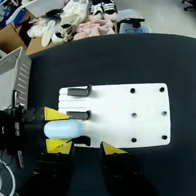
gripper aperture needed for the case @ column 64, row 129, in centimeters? Looks like 2.2 cm.
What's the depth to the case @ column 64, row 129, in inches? 5.0 in.
